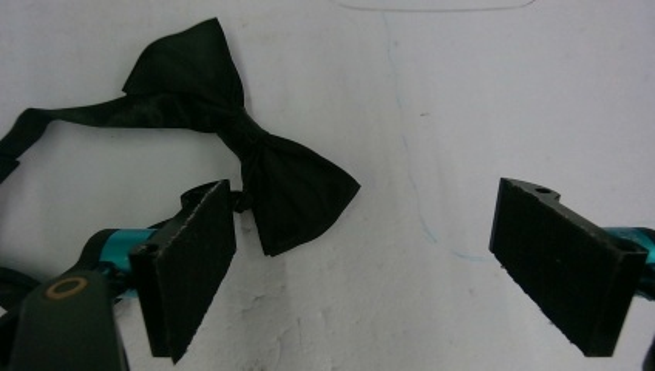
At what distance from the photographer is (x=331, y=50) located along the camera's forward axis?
0.160 metres

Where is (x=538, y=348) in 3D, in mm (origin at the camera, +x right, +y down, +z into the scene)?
(107, 82, 168)

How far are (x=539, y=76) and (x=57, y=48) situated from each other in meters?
0.233

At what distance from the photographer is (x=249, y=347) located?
13.9 centimetres

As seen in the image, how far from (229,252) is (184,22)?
0.354 ft

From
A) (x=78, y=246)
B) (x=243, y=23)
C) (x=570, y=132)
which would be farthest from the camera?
(x=570, y=132)

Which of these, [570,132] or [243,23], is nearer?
[243,23]

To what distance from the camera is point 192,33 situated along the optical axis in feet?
0.435

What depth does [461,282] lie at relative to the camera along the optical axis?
0.534 feet

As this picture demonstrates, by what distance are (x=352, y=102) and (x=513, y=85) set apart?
0.092m

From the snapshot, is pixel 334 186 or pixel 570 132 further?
pixel 570 132

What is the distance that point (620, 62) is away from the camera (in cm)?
19.8

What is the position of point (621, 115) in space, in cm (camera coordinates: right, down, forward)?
(17.2, -4.1, 19.4)

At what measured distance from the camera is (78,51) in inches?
5.38

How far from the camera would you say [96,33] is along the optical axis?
13.9cm

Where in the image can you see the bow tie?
(255, 155)

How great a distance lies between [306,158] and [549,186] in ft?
0.441

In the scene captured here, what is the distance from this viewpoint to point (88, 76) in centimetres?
13.7
